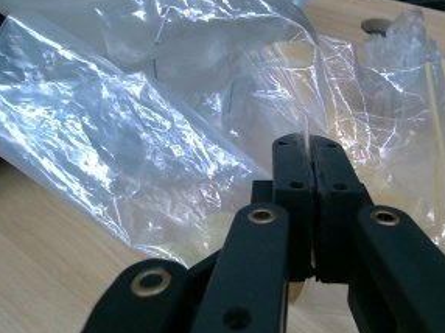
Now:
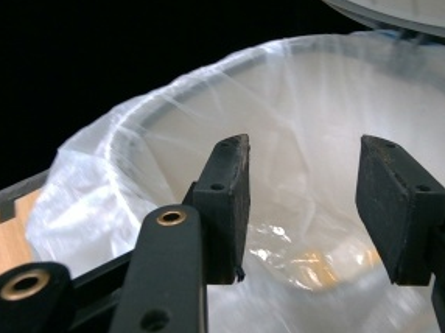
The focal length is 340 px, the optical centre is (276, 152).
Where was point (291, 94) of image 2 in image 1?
out of view
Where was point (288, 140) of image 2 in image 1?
out of view
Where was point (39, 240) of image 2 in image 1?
out of view
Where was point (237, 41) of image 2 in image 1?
out of view
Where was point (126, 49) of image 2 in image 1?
out of view
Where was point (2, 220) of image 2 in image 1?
out of view
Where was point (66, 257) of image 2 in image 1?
out of view
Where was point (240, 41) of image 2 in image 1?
out of view
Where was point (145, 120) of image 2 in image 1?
out of view
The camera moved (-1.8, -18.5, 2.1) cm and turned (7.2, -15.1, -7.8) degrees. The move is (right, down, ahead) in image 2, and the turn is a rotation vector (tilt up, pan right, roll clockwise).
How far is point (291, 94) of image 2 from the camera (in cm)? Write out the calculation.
Same point in image 1: out of view, so can't triangulate
Depth by eye ≈ 28.2 cm
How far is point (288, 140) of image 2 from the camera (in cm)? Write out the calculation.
Same point in image 1: out of view, so can't triangulate
Depth by eye ≈ 30.6 cm
